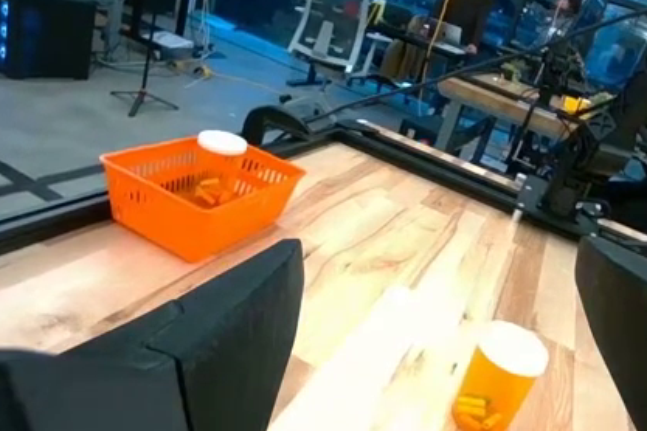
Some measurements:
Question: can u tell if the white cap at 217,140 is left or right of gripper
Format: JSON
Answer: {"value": "left"}

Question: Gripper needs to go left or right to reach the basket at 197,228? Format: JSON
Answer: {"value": "left"}

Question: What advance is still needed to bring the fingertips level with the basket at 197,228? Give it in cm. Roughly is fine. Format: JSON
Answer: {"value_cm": 24}

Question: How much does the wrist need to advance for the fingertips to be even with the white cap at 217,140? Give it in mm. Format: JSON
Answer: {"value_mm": 359}

